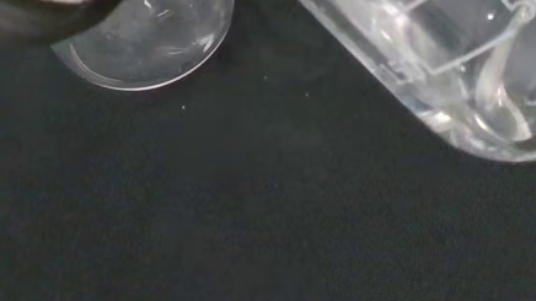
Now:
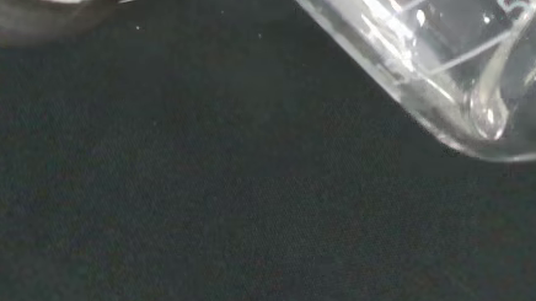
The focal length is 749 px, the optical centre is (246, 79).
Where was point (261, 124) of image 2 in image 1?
[318, 182]
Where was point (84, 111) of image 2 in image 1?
[138, 192]
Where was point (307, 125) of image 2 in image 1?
[368, 177]
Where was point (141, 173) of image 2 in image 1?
[199, 248]
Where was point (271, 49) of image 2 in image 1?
[319, 106]
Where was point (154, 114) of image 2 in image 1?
[207, 187]
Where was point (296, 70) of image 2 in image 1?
[349, 123]
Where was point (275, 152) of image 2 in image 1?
[337, 210]
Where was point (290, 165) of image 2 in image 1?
[355, 221]
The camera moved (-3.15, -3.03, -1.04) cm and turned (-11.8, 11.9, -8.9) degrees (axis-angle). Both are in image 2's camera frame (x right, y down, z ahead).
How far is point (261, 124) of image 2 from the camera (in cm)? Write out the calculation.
In image 1: (318, 182)
Lens distortion: small
With the camera's turn undone = (318, 182) rotated by (11.8, -11.9, 8.9) degrees = (157, 25)
Parallax in x = 157 - 261 = -104 px
Pixels from centre = 157 - 246 = -89 px
Depth = (focal length * move right - pixels from centre * move ahead) / parallax = (749 * (-3.15) - (-89) * (-1.04)) / (-104) = (-2359.35 - 92.56) / (-104) = -2451.91 / (-104) = 23.6 cm
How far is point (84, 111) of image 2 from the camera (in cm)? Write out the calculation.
In image 1: (138, 192)
Lens distortion: small
With the camera's turn undone = (138, 192) rotated by (11.8, -11.9, 8.9) degrees = (-32, 7)
Parallax in x = -32 - 84 = -116 px
Pixels from centre = -32 - 246 = -278 px
Depth = (focal length * move right - pixels from centre * move ahead) / parallax = (749 * (-3.15) - (-278) * (-1.04)) / (-116) = (-2359.35 - 289.12) / (-116) = -2648.47 / (-116) = 22.8 cm
